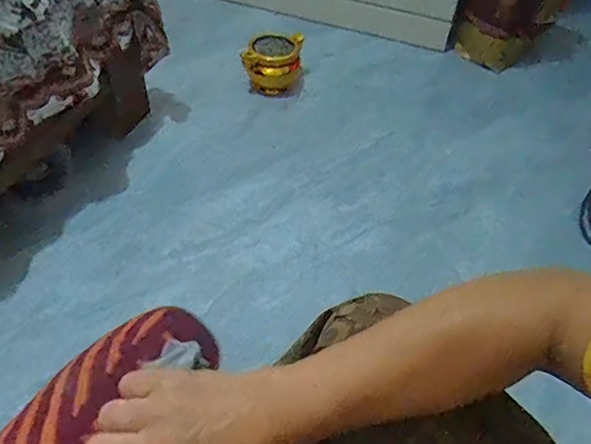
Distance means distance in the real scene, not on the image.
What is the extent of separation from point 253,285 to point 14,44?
56.3 cm

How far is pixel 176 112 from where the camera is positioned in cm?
130.3

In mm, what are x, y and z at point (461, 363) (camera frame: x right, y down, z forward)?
(103, 88, 319)

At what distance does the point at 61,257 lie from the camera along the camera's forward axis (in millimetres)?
969

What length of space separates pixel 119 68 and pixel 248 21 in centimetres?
69.3

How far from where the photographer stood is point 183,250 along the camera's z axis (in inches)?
40.28

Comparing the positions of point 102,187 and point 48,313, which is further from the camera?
point 102,187

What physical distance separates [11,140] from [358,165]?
71.6cm

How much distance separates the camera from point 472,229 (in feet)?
3.492

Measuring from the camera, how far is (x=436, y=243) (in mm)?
1061

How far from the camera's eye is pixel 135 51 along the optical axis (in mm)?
1124

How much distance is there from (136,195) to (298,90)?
1.869 ft

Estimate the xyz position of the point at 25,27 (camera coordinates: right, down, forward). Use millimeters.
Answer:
(-433, -311, 822)

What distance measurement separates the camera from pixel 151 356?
1.242 feet

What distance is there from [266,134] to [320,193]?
1.090 feet

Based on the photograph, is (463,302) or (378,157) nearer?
(463,302)

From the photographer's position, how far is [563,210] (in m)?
1.277

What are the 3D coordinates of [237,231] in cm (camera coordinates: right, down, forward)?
(-12.0, 2.0, 105.4)

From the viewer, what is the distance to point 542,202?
1.287m

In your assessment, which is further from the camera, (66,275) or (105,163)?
(105,163)

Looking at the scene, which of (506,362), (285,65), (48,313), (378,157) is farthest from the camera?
(285,65)

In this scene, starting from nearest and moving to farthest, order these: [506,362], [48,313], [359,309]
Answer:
[506,362] < [359,309] < [48,313]

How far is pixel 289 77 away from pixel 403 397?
3.924ft
